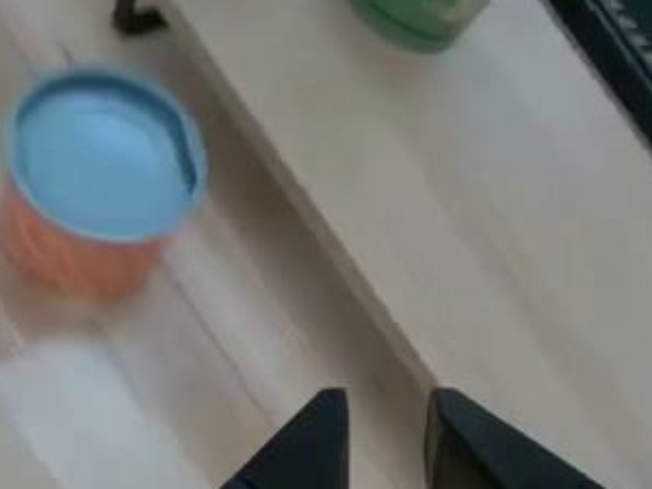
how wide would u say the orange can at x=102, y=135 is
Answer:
5.9 cm
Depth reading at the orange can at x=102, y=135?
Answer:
23.2 cm
